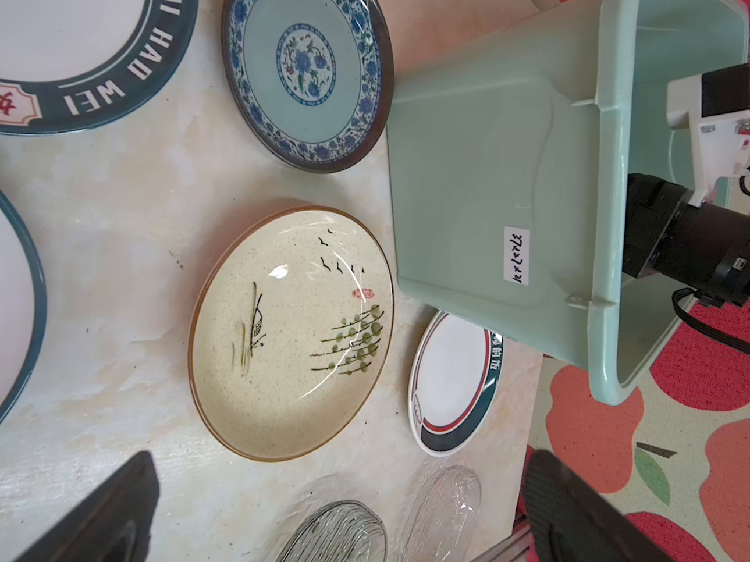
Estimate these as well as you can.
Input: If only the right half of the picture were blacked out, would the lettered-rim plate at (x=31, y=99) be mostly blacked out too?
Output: no
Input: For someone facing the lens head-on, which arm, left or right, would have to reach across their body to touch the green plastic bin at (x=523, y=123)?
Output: right
